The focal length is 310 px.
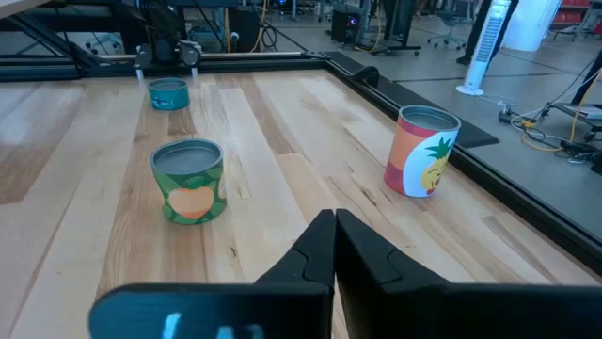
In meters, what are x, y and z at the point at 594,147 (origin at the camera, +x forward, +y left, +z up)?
(2.562, -2.500, 0.220)

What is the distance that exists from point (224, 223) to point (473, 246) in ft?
0.789

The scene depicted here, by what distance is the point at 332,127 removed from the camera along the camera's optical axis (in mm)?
491

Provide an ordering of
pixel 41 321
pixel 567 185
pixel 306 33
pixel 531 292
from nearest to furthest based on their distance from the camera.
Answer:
pixel 531 292 < pixel 41 321 < pixel 567 185 < pixel 306 33

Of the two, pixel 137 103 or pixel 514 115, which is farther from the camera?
pixel 514 115

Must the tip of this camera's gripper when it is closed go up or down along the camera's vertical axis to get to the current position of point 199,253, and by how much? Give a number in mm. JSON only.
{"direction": "down", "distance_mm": 51}

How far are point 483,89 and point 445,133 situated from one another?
386.4cm

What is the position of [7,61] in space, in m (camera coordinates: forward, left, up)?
(0.605, 0.592, 0.224)

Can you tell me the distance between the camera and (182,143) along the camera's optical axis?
302mm

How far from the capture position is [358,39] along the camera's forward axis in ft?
15.920

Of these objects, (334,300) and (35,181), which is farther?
(35,181)

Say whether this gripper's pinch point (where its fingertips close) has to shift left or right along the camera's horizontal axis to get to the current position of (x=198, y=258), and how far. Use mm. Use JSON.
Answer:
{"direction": "left", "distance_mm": 99}

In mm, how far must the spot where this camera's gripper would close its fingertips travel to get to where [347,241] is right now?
29

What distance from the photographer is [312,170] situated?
15.05 inches

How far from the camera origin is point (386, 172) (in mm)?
371

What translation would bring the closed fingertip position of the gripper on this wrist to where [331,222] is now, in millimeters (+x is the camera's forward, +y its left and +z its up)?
(-18, 2, 4)

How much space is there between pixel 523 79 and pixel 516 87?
38.9cm

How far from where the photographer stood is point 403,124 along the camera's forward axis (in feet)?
1.071

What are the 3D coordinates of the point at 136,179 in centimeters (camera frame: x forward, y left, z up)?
(34.4, 18.8, -0.7)

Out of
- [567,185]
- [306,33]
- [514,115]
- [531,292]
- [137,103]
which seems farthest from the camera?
[306,33]

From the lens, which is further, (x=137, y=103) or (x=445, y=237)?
(x=137, y=103)

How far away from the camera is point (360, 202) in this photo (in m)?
0.334

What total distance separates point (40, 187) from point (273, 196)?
24.8cm

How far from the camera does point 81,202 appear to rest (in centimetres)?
30.6

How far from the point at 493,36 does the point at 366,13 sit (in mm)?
2066

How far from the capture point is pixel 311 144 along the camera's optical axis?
43.8cm

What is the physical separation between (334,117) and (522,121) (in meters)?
3.179
